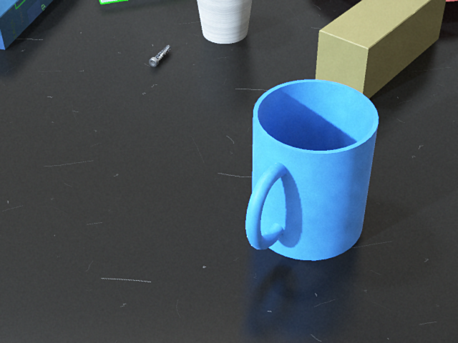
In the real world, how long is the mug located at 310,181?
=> approximately 131 mm
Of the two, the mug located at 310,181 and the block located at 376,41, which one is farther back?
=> the block
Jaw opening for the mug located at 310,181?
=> approximately 82 mm
